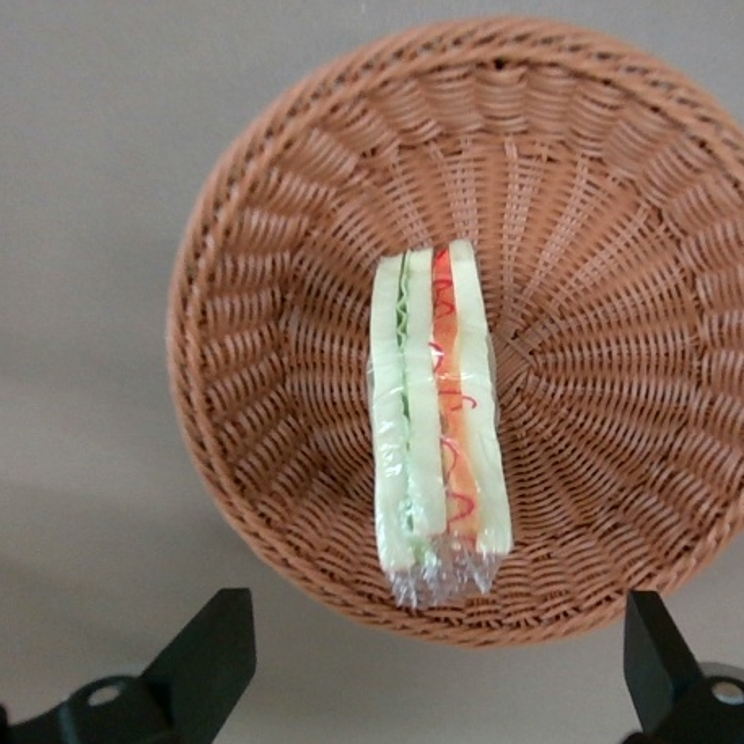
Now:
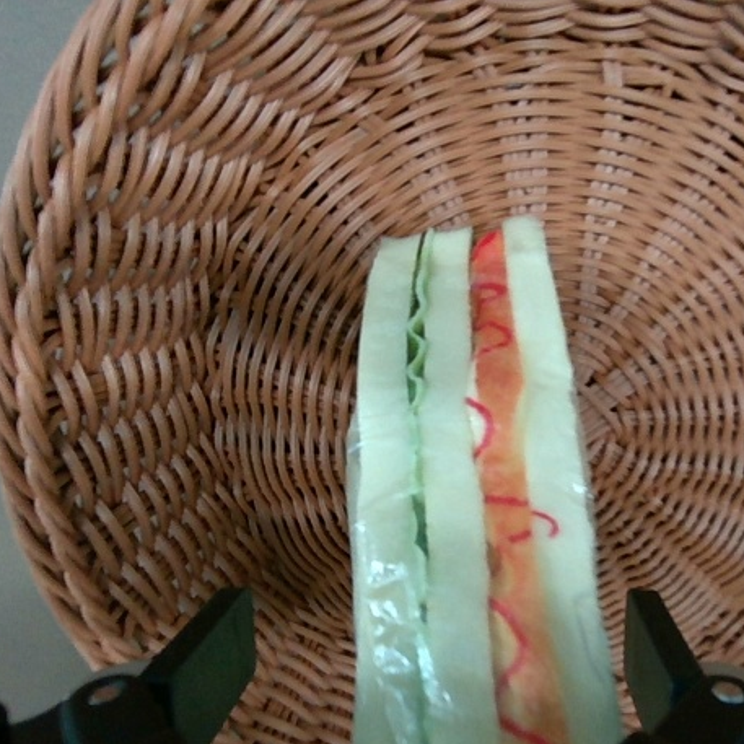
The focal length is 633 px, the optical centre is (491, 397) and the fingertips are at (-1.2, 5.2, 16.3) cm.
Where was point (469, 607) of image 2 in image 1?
[430, 442]
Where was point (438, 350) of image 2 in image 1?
[414, 318]
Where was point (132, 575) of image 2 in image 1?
[246, 465]
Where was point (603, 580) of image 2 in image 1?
[535, 465]
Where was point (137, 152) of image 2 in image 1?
[245, 220]
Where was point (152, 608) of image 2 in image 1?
[258, 485]
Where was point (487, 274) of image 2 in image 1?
[441, 274]
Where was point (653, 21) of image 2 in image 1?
[529, 122]
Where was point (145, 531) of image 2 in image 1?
[251, 440]
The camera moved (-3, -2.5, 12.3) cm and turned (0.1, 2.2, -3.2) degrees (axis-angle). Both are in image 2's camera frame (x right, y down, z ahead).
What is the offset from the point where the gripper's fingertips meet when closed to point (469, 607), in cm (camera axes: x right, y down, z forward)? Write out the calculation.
In image 1: (430, 442)
Lens distortion: small
Corrected for the turn = (430, 442) rotated by (-0.1, -2.2, 3.2) degrees = (403, 439)
Disparity in y = 439 - 607 = -168 px
Pixels from centre = 439 - 397 = 42 px
Depth = (focal length * move down - pixels from centre * move ahead) / disparity = (633 * (-2.5) - 42 * 12.3) / (-168) = (-1582.5 - 516.6) / (-168) = -2099.1 / (-168) = 12.5 cm
Right of the camera = (x - centre x) * depth / focal length = (469 - 491) * 12.5 / 633 = -0.4 cm
Down from the camera = (y - centre y) * depth / focal length = (607 - 397) * 12.5 / 633 = 4.1 cm
From the fingertips = (right, down, depth) - fingertips = (-0.4, 4.1, 12.5) - (-1.2, 5.2, 16.3) = (0.8, -1.1, -3.8) cm
If I closed now, would that point be between the fingertips? maybe
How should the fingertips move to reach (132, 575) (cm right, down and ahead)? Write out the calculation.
In image 1: (246, 465)
Lens distortion: small
Corrected for the turn = (246, 465) rotated by (-0.1, -2.2, 3.2) degrees = (214, 453)
Disparity in y = 453 - 575 = -122 px
Pixels from centre = 453 - 397 = 56 px
Depth = (focal length * move down - pixels from centre * move ahead) / disparity = (633 * (-2.5) - 56 * 12.3) / (-122) = (-1582.5 - 688.8) / (-122) = -2271.3 / (-122) = 18.6 cm
Right of the camera = (x - centre x) * depth / focal length = (132 - 491) * 18.6 / 633 = -10.5 cm
Down from the camera = (y - centre y) * depth / focal length = (575 - 397) * 18.6 / 633 = 5.2 cm
From the fingertips = (right, down, depth) - fingertips = (-10.5, 5.2, 18.6) - (-1.2, 5.2, 16.3) = (-9.3, 0.0, 2.3) cm
If I closed now, would that point be between the fingertips? no
